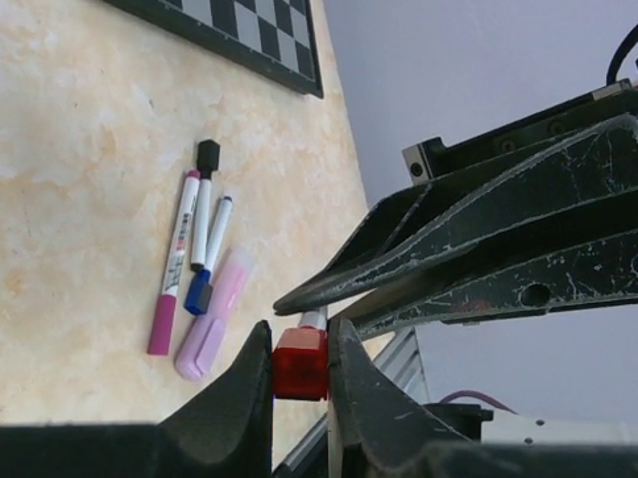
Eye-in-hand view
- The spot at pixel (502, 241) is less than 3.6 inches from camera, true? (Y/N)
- N
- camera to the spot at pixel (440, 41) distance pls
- 29 inches
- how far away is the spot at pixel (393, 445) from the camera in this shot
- 3 inches
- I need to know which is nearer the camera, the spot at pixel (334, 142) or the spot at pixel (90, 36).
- the spot at pixel (90, 36)
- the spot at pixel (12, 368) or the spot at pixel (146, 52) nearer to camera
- the spot at pixel (12, 368)
